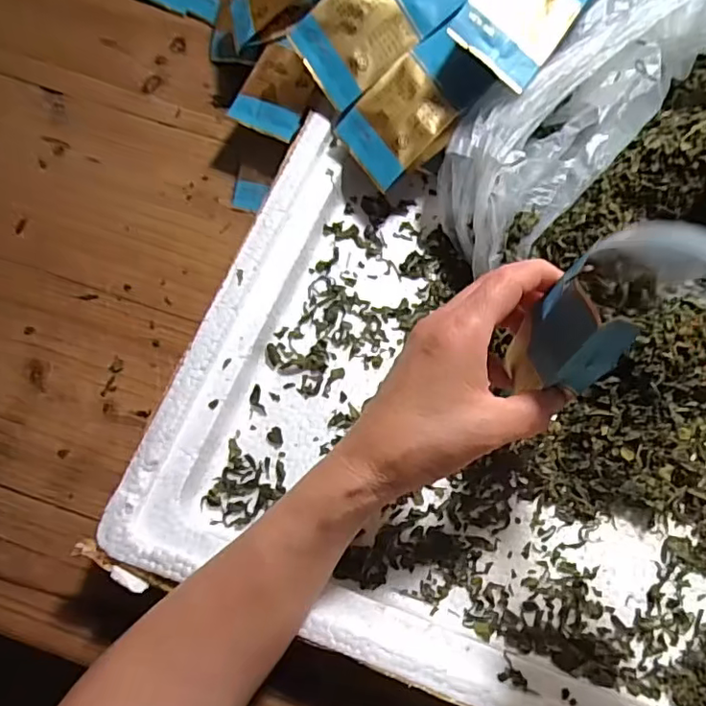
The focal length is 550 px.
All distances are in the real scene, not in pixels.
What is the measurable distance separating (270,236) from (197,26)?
10.24 inches

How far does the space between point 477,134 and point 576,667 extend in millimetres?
326

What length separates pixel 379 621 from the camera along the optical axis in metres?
0.290

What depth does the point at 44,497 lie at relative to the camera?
391 millimetres

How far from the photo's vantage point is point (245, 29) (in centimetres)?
46.8

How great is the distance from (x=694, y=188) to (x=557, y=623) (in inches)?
11.20

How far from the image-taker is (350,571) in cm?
32.1

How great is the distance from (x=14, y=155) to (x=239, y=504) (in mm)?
347

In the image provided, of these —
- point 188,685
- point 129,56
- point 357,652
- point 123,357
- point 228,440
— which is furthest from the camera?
point 129,56

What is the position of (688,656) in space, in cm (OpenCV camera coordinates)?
(19.7, 17.8, 27.4)

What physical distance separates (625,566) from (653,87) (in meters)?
0.296

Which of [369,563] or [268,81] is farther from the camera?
[268,81]

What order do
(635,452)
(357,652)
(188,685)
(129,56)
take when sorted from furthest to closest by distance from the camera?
(129,56)
(635,452)
(357,652)
(188,685)

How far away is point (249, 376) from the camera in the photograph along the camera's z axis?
0.376 m

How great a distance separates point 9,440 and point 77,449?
5.2 cm

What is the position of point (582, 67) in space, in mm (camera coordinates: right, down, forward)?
(138, -162, 338)

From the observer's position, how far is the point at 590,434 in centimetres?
32.5

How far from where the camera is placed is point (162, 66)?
1.742 ft

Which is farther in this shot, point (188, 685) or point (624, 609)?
point (624, 609)

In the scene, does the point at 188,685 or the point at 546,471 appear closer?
the point at 188,685

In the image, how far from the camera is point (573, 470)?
0.324 metres

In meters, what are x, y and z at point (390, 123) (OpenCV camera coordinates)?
(0.030, -0.145, 0.390)

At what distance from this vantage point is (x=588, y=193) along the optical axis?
13.57 inches
